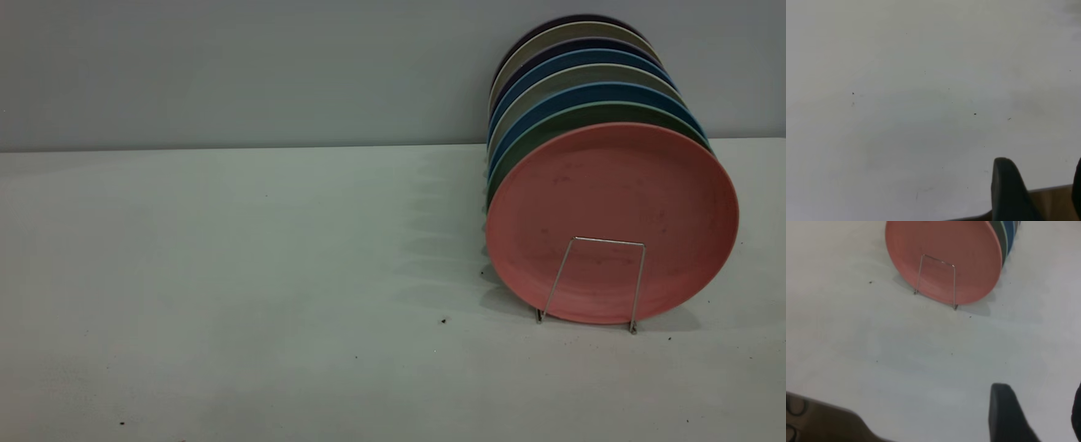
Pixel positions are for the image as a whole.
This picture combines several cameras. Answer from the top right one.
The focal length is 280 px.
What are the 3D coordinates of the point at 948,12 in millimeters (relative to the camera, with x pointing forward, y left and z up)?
(578, -24, 206)

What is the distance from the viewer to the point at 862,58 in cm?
52.5

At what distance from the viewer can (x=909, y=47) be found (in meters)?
0.537

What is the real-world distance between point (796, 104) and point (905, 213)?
26.1 centimetres

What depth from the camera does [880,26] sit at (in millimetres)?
560

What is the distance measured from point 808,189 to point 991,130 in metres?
0.295

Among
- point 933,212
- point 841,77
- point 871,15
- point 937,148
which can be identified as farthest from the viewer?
point 871,15

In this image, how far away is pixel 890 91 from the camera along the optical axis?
1.624ft

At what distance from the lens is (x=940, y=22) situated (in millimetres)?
566

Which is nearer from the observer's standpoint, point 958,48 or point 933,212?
point 933,212

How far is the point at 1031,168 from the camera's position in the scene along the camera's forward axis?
43.6 cm

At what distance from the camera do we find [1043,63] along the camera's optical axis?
523 millimetres

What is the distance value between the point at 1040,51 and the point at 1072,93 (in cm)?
10.1

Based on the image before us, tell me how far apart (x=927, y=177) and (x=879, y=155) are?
8.3cm

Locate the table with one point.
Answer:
(901, 105)

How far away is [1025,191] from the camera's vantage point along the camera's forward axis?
0.096 m

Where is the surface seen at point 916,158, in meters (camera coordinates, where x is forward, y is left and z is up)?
(0.441, 0.031, -0.071)

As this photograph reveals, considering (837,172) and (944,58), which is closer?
(837,172)
